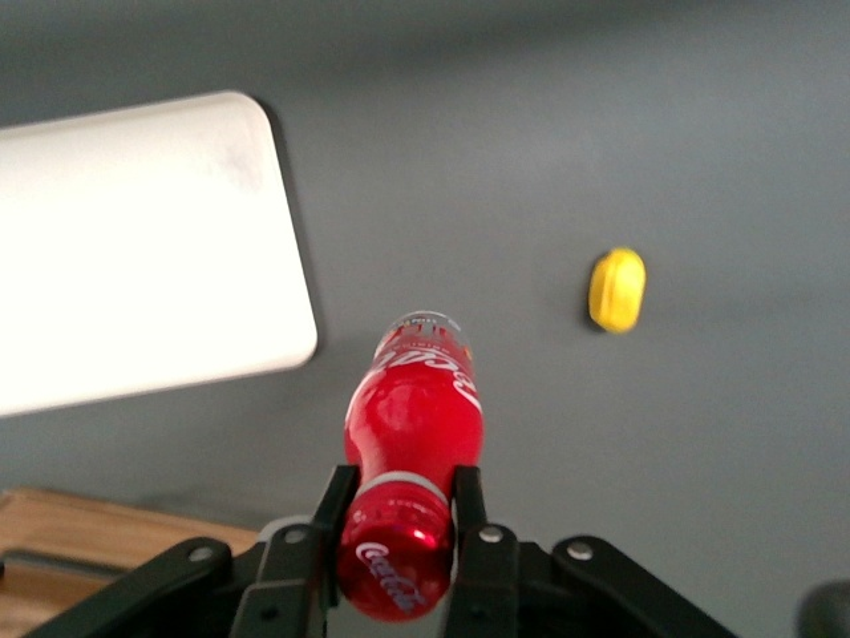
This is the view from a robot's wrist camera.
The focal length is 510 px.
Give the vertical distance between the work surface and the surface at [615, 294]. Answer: Measured up from the work surface, the surface at [615, 294] is at 43mm.
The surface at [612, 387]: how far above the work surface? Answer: Measured up from the work surface, the surface at [612, 387] is at 0mm.
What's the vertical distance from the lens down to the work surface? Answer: The lens's height over the work surface is 514mm.
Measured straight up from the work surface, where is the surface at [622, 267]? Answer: Measured up from the work surface, the surface at [622, 267] is at 40mm.
